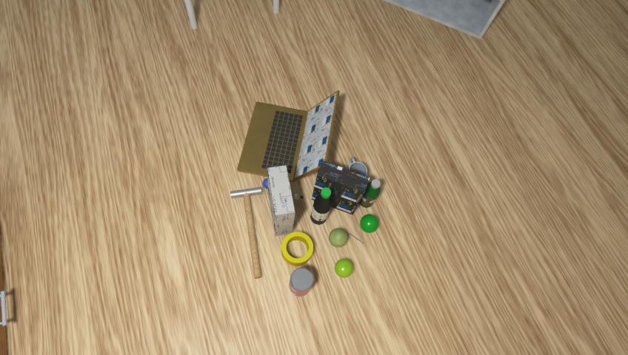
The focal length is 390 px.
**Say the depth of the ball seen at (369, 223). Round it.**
Maybe 1.4 m.

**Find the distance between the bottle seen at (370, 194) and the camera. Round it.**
About 1.4 m.

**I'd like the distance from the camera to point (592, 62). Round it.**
It's roughly 1.9 m from the lens.

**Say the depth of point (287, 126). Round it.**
Roughly 1.6 m from the viewpoint.

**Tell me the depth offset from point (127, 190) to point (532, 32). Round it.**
Just about 0.5 m.

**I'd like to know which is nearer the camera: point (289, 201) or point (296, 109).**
It's point (289, 201).

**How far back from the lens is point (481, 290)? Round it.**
That's 1.4 m.

